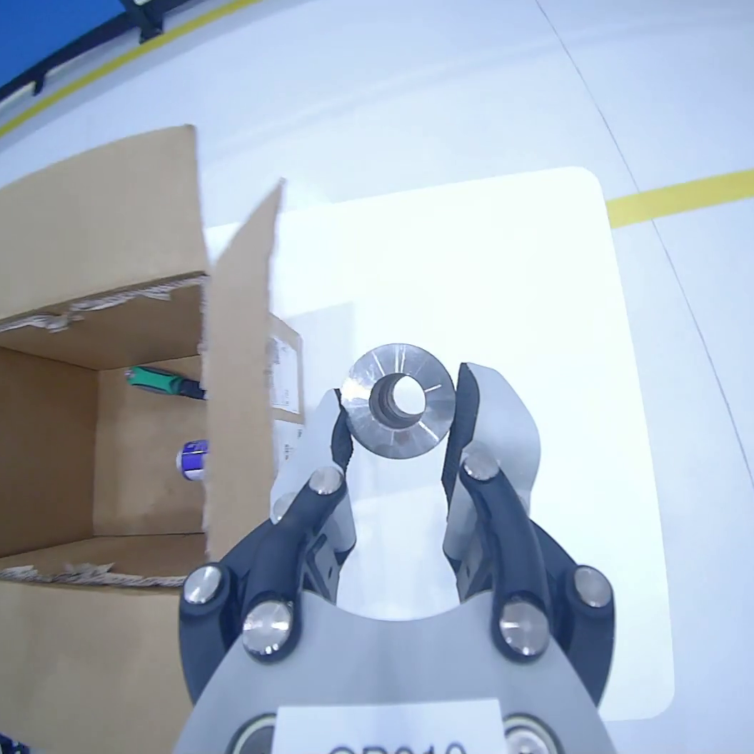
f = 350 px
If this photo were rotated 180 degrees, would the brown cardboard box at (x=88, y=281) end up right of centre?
yes
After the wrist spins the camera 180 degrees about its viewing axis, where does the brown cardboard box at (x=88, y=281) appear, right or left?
right
